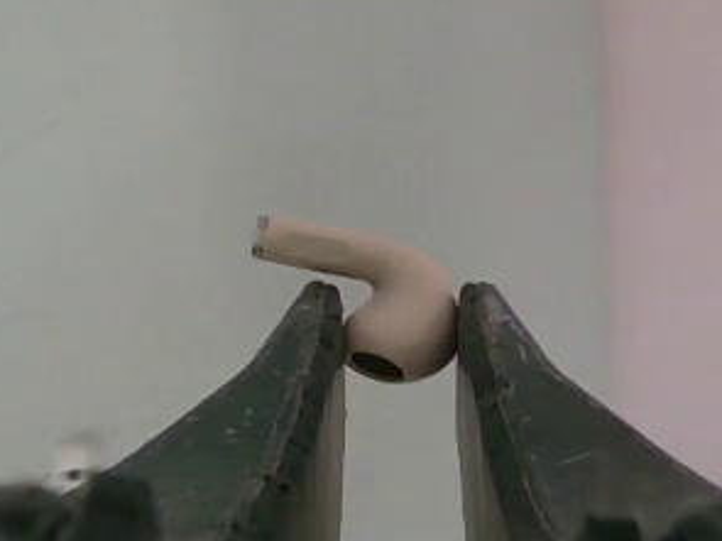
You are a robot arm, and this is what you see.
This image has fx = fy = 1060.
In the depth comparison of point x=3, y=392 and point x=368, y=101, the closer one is point x=3, y=392.
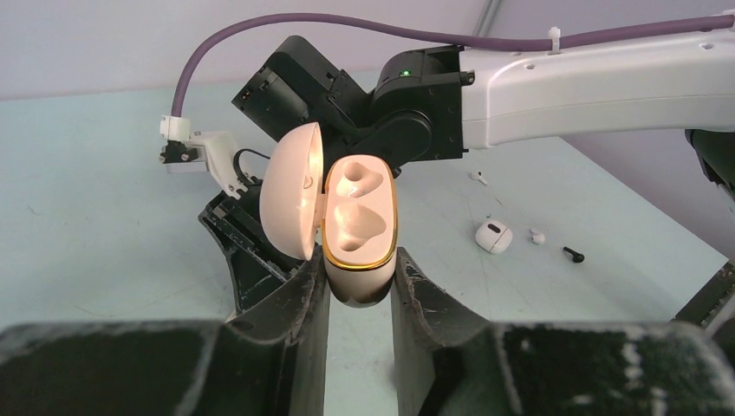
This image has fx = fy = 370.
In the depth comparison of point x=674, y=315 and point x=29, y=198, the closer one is point x=29, y=198.
